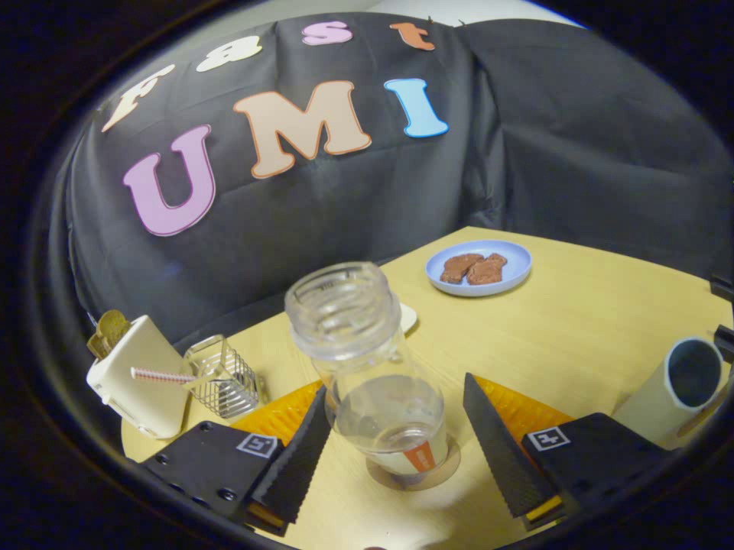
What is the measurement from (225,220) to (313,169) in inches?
9.98

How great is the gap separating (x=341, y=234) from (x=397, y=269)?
0.710ft

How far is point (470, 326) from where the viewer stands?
29.5 centimetres

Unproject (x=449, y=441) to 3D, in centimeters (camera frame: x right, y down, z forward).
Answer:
(6.4, 16.3, 15.9)

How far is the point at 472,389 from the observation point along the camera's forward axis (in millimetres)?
122

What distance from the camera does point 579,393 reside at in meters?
0.148

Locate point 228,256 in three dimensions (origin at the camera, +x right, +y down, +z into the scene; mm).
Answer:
(-347, -56, 560)

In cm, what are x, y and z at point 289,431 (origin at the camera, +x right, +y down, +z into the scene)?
(-3.7, 7.7, 8.5)

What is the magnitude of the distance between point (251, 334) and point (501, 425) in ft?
1.437

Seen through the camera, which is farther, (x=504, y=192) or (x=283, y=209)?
(x=504, y=192)

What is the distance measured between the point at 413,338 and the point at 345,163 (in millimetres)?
517

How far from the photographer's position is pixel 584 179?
1.646 feet

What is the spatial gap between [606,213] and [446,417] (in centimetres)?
80.5

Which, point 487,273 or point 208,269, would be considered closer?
point 487,273

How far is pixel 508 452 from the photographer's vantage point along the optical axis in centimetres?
5.7

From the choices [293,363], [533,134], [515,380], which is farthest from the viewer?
[533,134]

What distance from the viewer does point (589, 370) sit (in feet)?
0.542

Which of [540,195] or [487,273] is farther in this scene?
[540,195]

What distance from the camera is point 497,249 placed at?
1.464ft

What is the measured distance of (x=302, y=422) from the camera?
94 mm

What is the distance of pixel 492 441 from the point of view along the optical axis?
76 mm

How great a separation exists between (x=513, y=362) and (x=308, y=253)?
21.18 inches

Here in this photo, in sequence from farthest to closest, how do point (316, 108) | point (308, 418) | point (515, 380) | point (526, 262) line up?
point (316, 108), point (526, 262), point (515, 380), point (308, 418)
